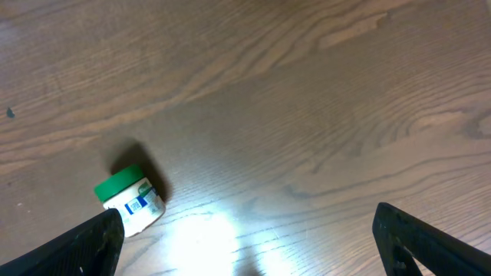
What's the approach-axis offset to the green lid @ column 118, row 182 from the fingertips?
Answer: 7.9 in
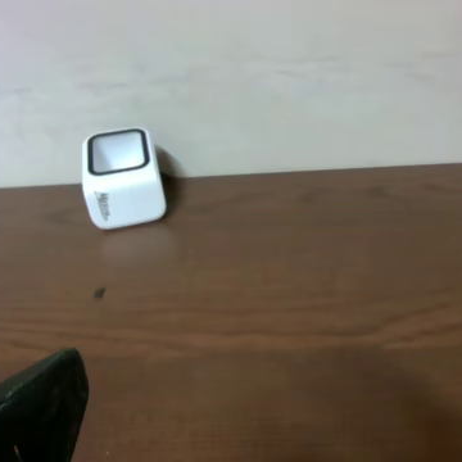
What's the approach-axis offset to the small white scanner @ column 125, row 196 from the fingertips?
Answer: 14.8 in
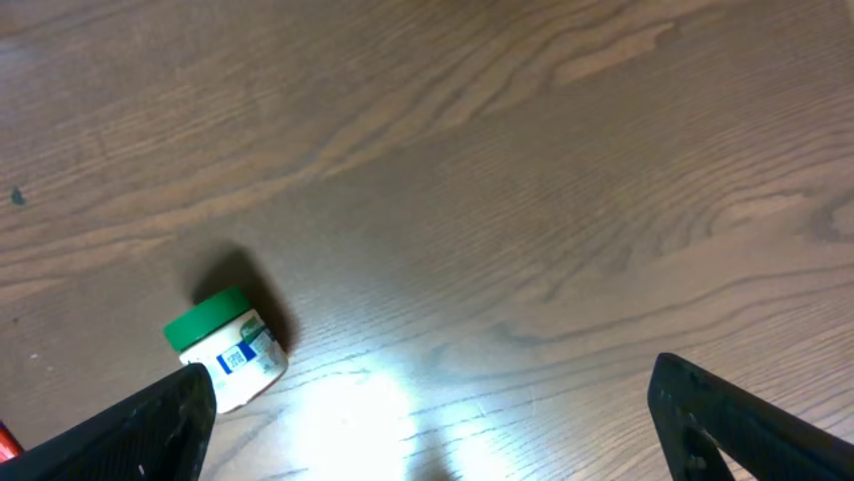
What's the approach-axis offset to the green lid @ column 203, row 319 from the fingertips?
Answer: 7.9 in
